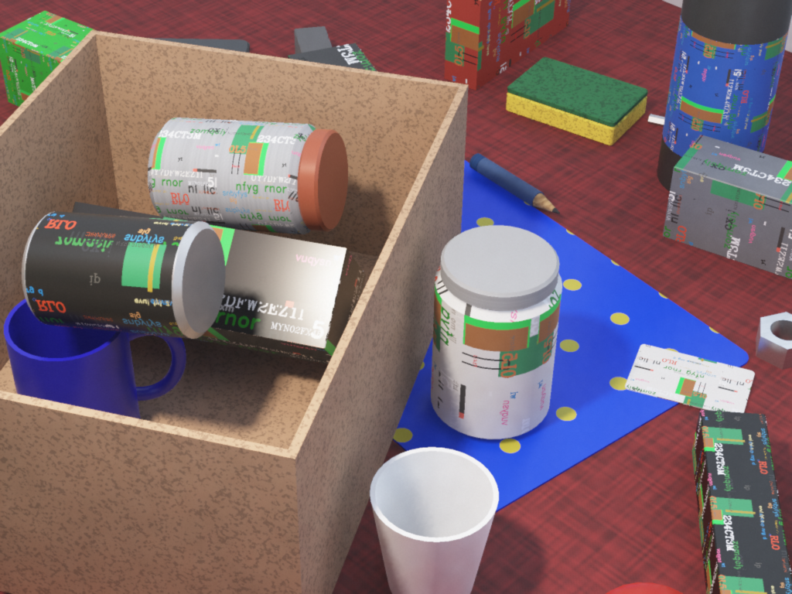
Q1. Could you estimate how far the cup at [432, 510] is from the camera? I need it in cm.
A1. 88.0 cm

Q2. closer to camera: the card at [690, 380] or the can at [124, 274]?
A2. the can

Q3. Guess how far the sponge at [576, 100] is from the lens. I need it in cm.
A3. 129.1 cm

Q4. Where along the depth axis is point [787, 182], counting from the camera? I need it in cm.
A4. 111.0 cm

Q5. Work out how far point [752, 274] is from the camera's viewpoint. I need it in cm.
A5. 113.0 cm

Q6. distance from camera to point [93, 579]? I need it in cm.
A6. 83.2 cm

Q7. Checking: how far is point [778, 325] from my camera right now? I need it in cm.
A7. 105.6 cm

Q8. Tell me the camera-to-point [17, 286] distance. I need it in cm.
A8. 102.4 cm

